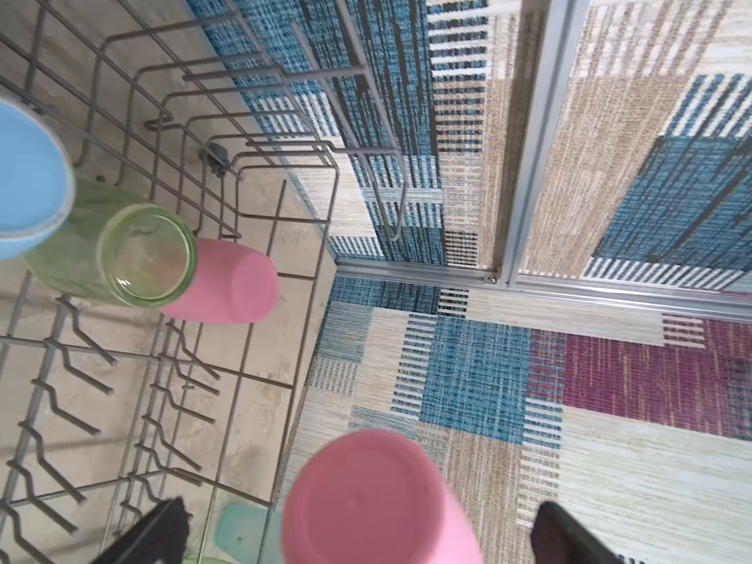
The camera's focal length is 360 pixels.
> If this picture were projected onto a screen, which side would the green tumbler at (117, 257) be on for the audience in front: right or left?
left
> If the robot turned its wrist camera as little as possible so that the green tumbler just slipped out of view, would it turn left or right?
right
